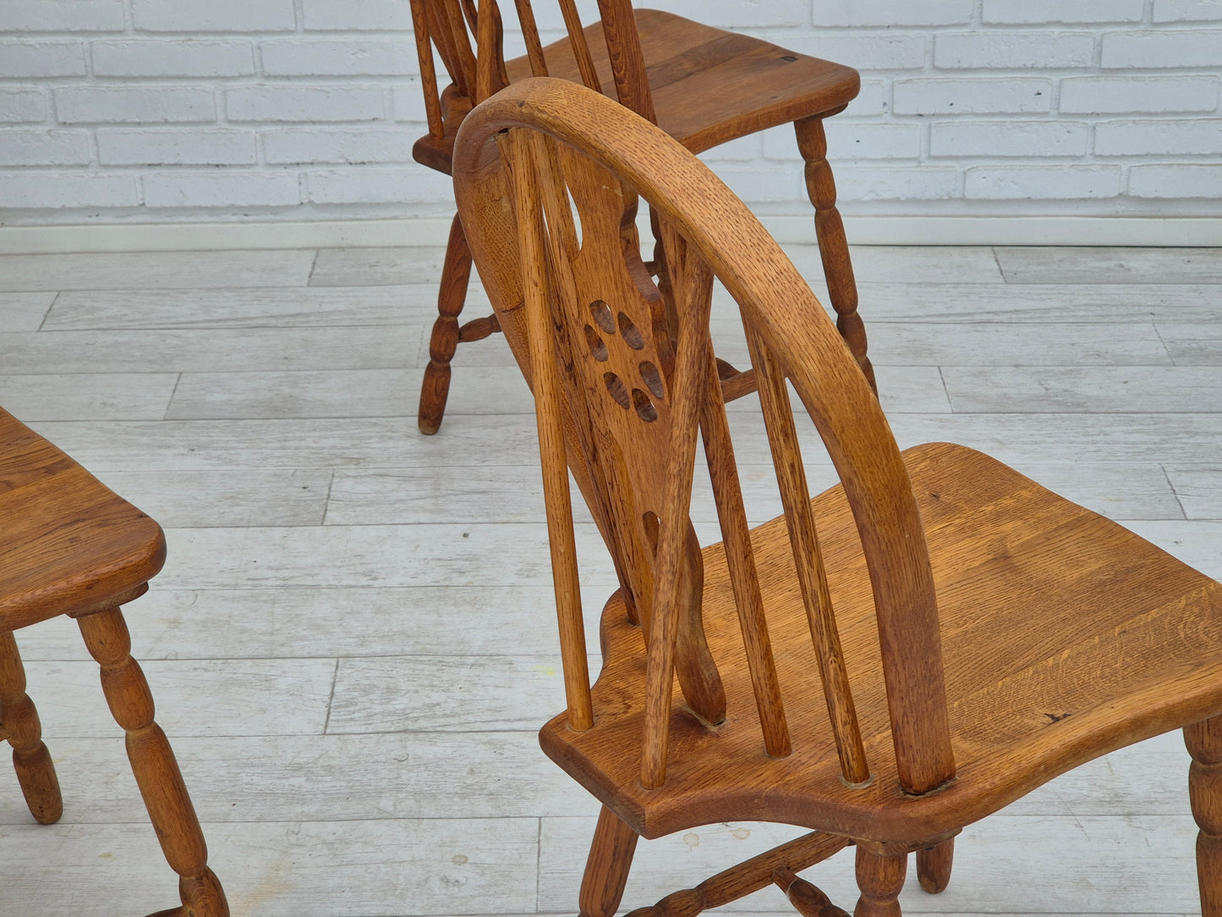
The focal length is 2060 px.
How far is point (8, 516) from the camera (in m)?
1.467
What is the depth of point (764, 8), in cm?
257.4
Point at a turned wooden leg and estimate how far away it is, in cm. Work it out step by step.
Position in the image: (832, 240)
Edge pixels: (808, 118), (876, 392)
Size in pixels = sqrt((876 - 808)^2 + (392 - 118)^2) = 282 px
True size: about 29.0 cm
Depth = focal length * true size / size in pixels = 2060 * 29.0 / 282 = 211.8 cm
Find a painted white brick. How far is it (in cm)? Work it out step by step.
Position in the image: (1013, 50)
Edge pixels: (934, 52), (1093, 48)
Size in pixels = sqrt((1093 - 934)^2 + (52 - 48)^2) = 159 px
True size: about 20.0 cm
Depth = focal length * true size / size in pixels = 2060 * 20.0 / 159 = 259.1 cm
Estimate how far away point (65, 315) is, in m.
2.539
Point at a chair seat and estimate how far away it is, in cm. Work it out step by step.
Position in the image: (699, 84)
Edge pixels: (417, 142), (857, 76)
Size in pixels = sqrt((857 - 417)^2 + (142 - 76)^2) = 445 px
True size: about 44.2 cm
Depth = focal length * true size / size in pixels = 2060 * 44.2 / 445 = 204.6 cm
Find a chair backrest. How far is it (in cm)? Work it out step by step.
Position in the image: (673, 398)
Edge pixels: (507, 90), (908, 788)
Size in pixels = sqrt((908 - 507)^2 + (788 - 90)^2) = 805 px
True size: about 48.4 cm
Depth = focal length * true size / size in pixels = 2060 * 48.4 / 805 = 123.9 cm
